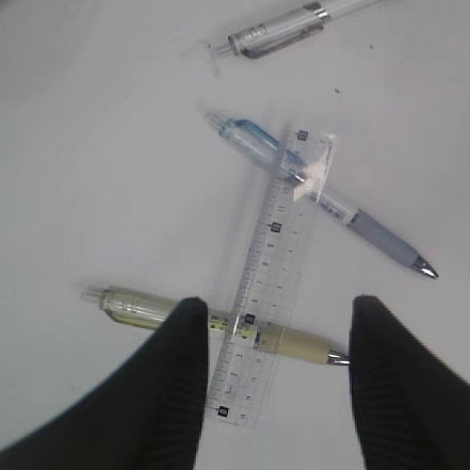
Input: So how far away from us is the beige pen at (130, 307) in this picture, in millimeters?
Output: 273 mm
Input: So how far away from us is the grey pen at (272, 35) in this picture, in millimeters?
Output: 273 mm
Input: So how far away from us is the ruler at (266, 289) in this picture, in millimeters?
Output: 281 mm
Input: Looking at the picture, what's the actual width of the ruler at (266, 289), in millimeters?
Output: 29 mm
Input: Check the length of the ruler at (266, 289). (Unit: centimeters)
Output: 16.2 cm
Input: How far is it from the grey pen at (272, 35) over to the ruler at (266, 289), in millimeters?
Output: 134 mm
